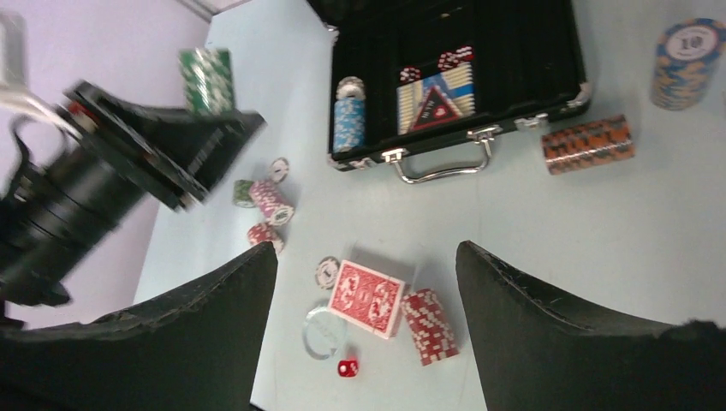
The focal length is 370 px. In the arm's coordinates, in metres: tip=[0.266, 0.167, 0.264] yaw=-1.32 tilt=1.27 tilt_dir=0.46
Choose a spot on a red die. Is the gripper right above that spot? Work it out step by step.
Red die: at (348, 364)
Where the gripper would land: (518, 294)
Offset right in the image ≈ -0.190 m
Offset up in the image ≈ -0.068 m
Image right, in the arm's axes = (cos(yaw), sin(yaw)) = (cos(-1.32), sin(-1.32)) = (0.248, -0.969)
Image up, in the arm's axes = (-sin(yaw), cos(yaw)) = (0.969, 0.248)
Move = offset right × image right + offset up × image up = -0.190 × (0.248, -0.969) + (-0.068) × (0.969, 0.248) = (-0.113, 0.167) m
Goal = tip + move = (0.266, 0.167) + (-0.113, 0.167) = (0.153, 0.334) m
Length of the move = √((-0.113)² + 0.167²) = 0.202 m
Lined up (within 0.02 m)? 0.202 ≥ 0.02, so no
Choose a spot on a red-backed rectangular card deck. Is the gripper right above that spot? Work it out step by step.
Red-backed rectangular card deck: at (366, 295)
Where the gripper would land: (518, 294)
Offset right in the image ≈ -0.161 m
Offset up in the image ≈ 0.006 m
Image right, in the arm's axes = (cos(yaw), sin(yaw)) = (cos(-1.32), sin(-1.32)) = (0.248, -0.969)
Image up, in the arm's axes = (-sin(yaw), cos(yaw)) = (0.969, 0.248)
Move = offset right × image right + offset up × image up = -0.161 × (0.248, -0.969) + 0.006 × (0.969, 0.248) = (-0.034, 0.157) m
Goal = tip + move = (0.266, 0.167) + (-0.034, 0.157) = (0.232, 0.324) m
Length of the move = √((-0.034)² + 0.157²) = 0.161 m
Lined up (within 0.02 m)? 0.161 ≥ 0.02, so no
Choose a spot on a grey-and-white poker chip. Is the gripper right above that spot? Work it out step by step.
Grey-and-white poker chip: at (329, 267)
Where the gripper would land: (518, 294)
Offset right in the image ≈ -0.227 m
Offset up in the image ≈ 0.047 m
Image right, in the arm's axes = (cos(yaw), sin(yaw)) = (cos(-1.32), sin(-1.32)) = (0.248, -0.969)
Image up, in the arm's axes = (-sin(yaw), cos(yaw)) = (0.969, 0.248)
Move = offset right × image right + offset up × image up = -0.227 × (0.248, -0.969) + 0.047 × (0.969, 0.248) = (-0.011, 0.232) m
Goal = tip + move = (0.266, 0.167) + (-0.011, 0.232) = (0.255, 0.399) m
Length of the move = √((-0.011)² + 0.232²) = 0.232 m
Lined up (within 0.02 m)? 0.232 ≥ 0.02, so no
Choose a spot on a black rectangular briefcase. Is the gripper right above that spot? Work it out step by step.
Black rectangular briefcase: at (396, 33)
Where the gripper would land: (518, 294)
Offset right in the image ≈ -0.100 m
Offset up in the image ≈ 0.338 m
Image right, in the arm's axes = (cos(yaw), sin(yaw)) = (cos(-1.32), sin(-1.32)) = (0.248, -0.969)
Image up, in the arm's axes = (-sin(yaw), cos(yaw)) = (0.969, 0.248)
Move = offset right × image right + offset up × image up = -0.100 × (0.248, -0.969) + 0.338 × (0.969, 0.248) = (0.303, 0.181) m
Goal = tip + move = (0.266, 0.167) + (0.303, 0.181) = (0.569, 0.348) m
Length of the move = √(0.303² + 0.181²) = 0.353 m
Lined up (within 0.02 m)? 0.353 ≥ 0.02, so no
